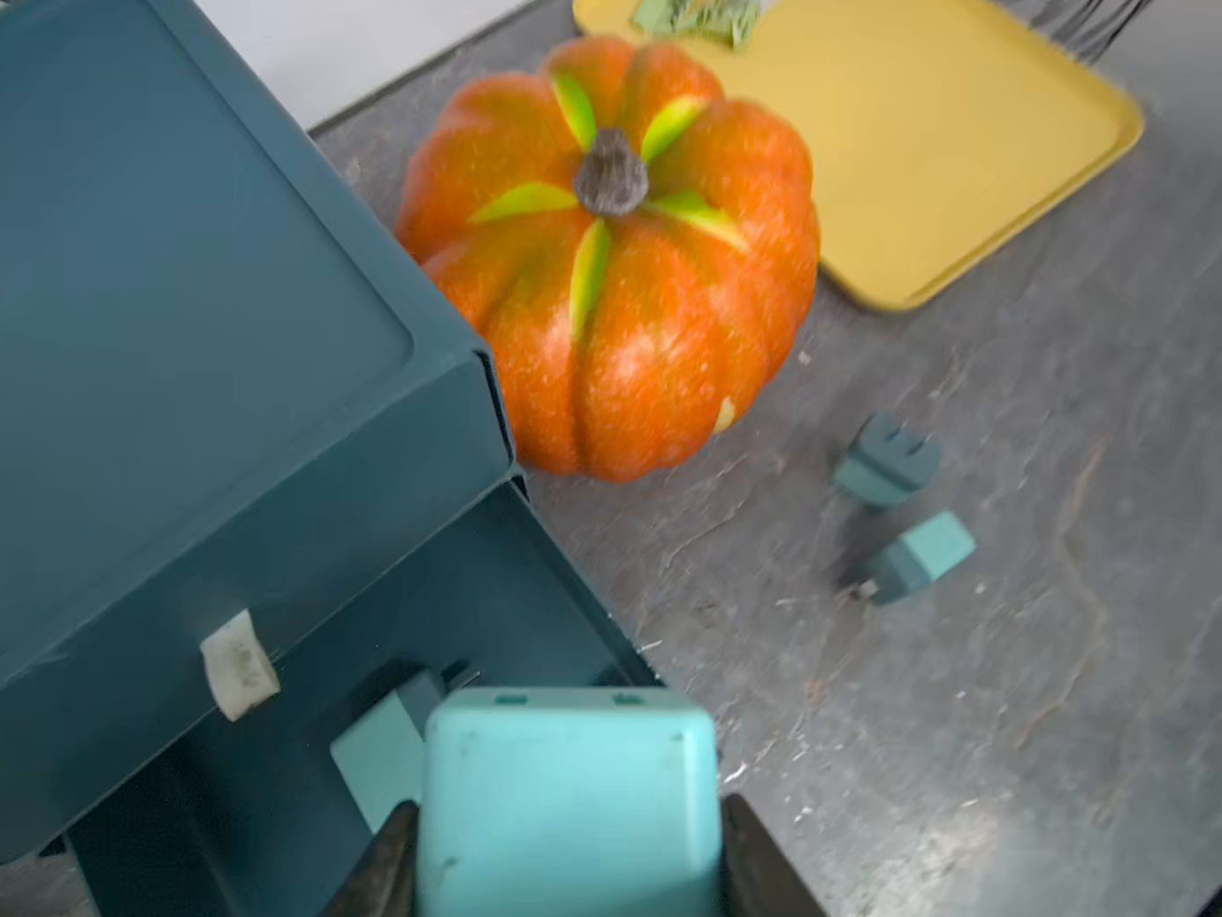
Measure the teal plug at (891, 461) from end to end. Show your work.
Real size ≈ 4.7 cm
Edge pixels: (865, 503), (910, 431)
Apparent size = √((910 − 865)² + (503 − 431)²) = 85 px
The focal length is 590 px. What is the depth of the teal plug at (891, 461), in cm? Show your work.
Distance from the camera = focal length × real size ÷ apparent size = 590 × 4.7 ÷ 85 = 32.6 cm
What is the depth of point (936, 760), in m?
0.31
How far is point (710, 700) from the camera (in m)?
0.32
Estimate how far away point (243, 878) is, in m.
0.23
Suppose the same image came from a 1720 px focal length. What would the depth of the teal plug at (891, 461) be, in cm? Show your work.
Distance from the camera = focal length × real size ÷ apparent size = 1720 × 4.7 ÷ 85 = 95.1 cm
